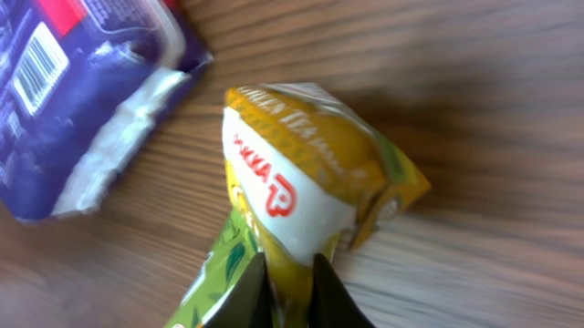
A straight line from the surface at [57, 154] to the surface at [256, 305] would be 12.6cm long.
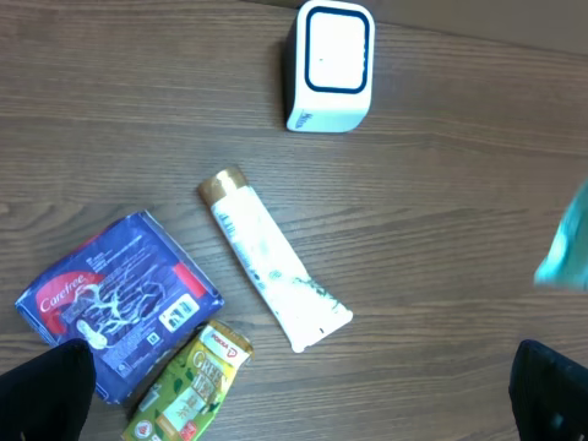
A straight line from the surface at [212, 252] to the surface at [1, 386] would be 36.6cm long.
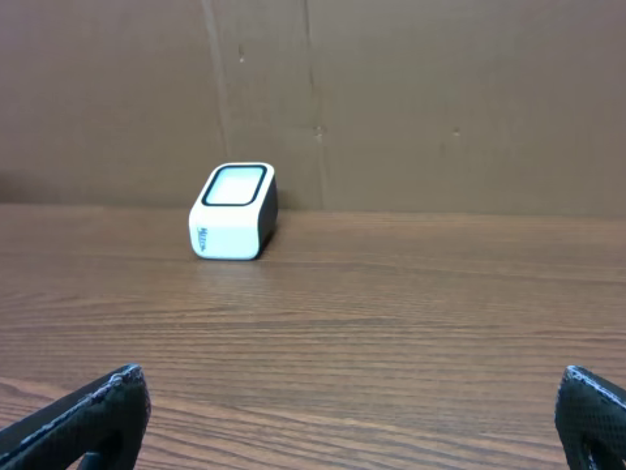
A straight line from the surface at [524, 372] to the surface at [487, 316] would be 7.3cm long.
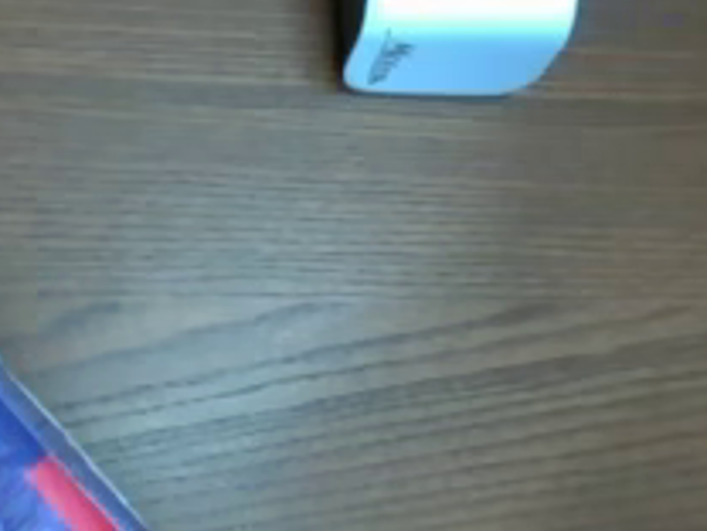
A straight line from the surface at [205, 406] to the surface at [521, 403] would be 13.7cm long.
